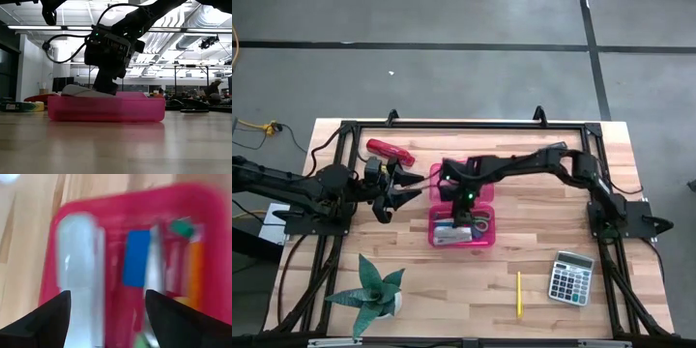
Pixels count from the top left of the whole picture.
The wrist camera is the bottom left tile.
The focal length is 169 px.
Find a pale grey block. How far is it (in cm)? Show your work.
Location: (78, 252)
Endpoints: (60, 287), (103, 287)
Apparent size = 103 - 60 = 43 px
Actual size ≈ 3.8 cm
Distance = focal length × actual size / apparent size = 169 × 3.8 / 43 = 14.9 cm
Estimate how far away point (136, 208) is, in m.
0.145
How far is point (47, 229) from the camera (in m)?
0.215
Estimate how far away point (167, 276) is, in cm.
13.1
